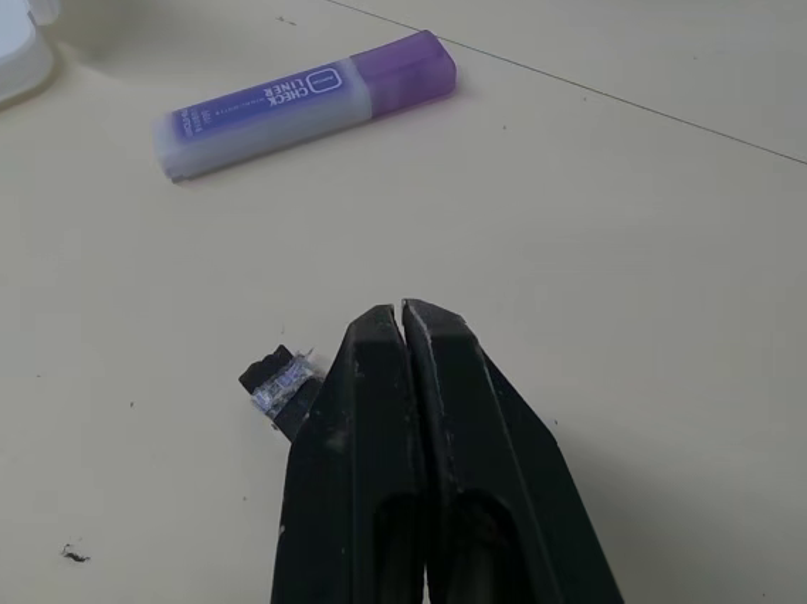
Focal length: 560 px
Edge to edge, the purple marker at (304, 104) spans 2.5 cm.
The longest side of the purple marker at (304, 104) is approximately 11.5 cm.
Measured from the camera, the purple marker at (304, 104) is 20.5 cm away.
